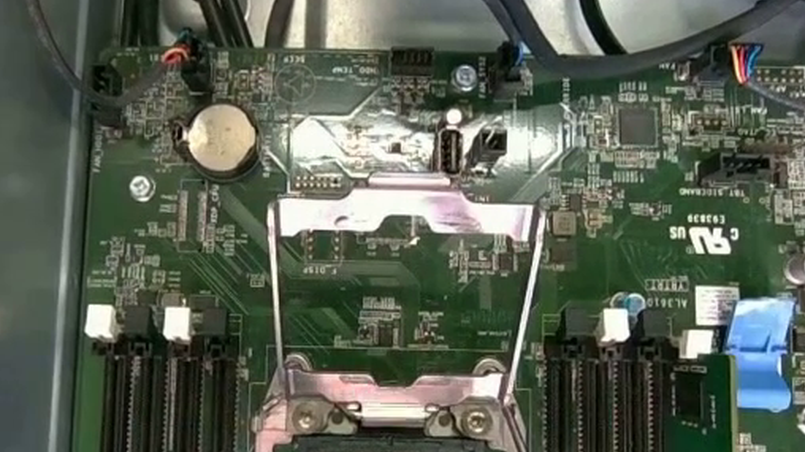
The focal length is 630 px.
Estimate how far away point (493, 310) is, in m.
0.181
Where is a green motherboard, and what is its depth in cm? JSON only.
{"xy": [677, 187], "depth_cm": 18.4}
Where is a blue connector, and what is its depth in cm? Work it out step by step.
Position in the image: (761, 319)
Endpoints: (757, 407), (760, 298)
Apparent size = √((760 - 757)² + (407 - 298)²) = 109 px
True size ≈ 3.0 cm
Depth = focal length · true size / apparent size = 630 · 3.0 / 109 = 17.3 cm
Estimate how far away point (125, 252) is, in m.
0.183
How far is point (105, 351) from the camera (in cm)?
16.8
